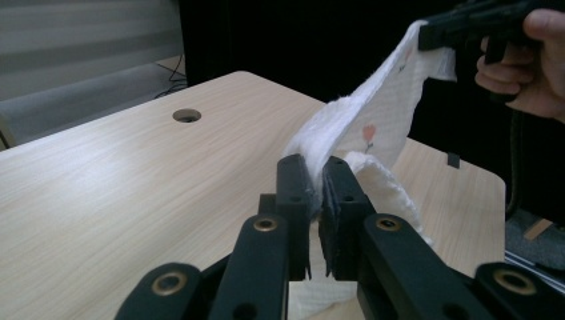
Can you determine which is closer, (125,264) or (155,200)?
(125,264)

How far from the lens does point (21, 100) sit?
1.53 m

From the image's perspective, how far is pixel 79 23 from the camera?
125.7 centimetres

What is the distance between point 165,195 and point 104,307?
0.455ft

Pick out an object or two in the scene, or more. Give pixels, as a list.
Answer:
- cloth (373, 126)

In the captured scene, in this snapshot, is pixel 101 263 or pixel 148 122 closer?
pixel 101 263

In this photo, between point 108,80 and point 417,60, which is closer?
point 417,60

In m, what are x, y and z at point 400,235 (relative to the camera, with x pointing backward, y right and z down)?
(-0.068, 0.028, 0.018)

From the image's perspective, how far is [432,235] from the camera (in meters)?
0.37

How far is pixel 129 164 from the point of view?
392mm

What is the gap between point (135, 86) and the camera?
184.2 cm

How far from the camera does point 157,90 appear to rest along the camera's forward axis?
6.070 feet

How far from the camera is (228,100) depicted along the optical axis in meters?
0.58

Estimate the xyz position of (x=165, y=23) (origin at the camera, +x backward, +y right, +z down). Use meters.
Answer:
(-1.596, -0.642, -0.758)

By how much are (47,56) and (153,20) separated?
1.775 feet

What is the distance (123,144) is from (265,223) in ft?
1.38

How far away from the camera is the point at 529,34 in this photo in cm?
24.4

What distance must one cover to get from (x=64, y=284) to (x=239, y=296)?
0.29 m
